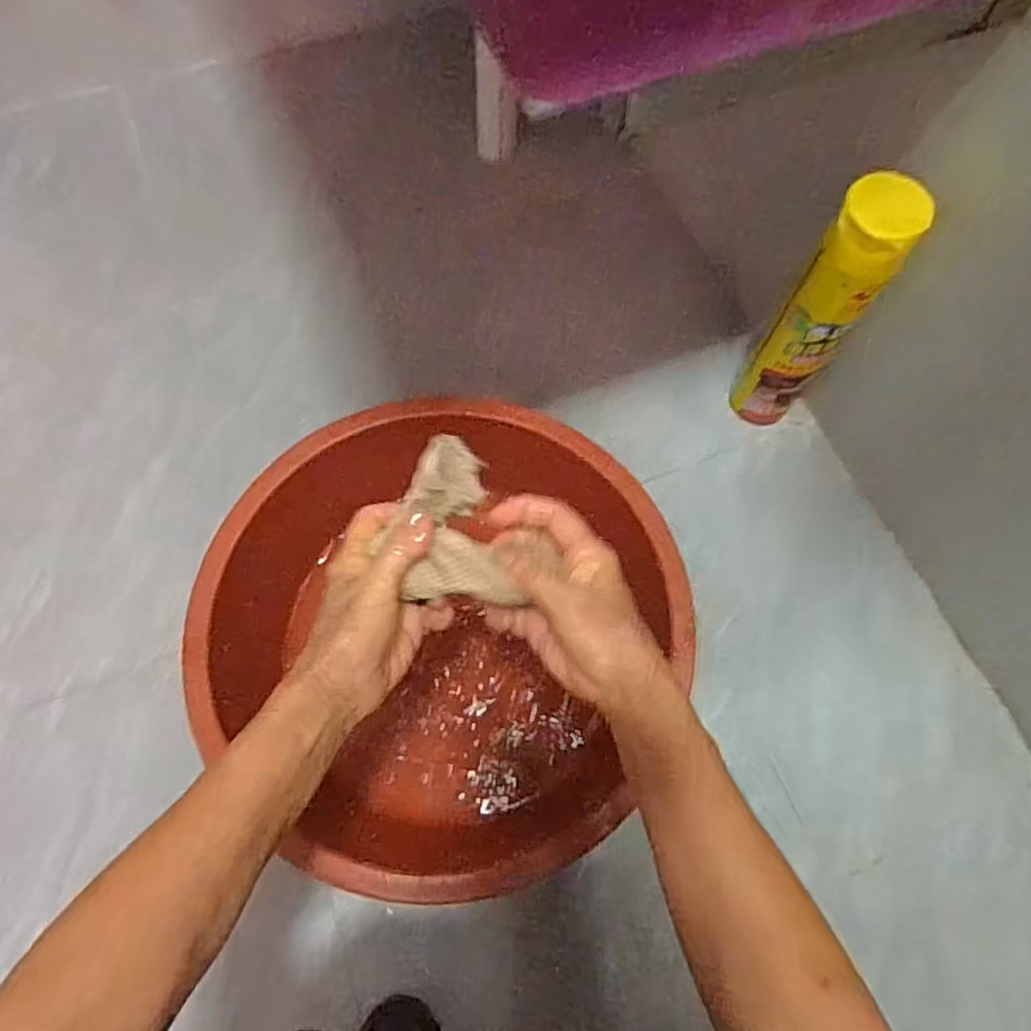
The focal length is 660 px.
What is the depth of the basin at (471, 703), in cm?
56.7
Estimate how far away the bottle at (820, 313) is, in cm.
59.6
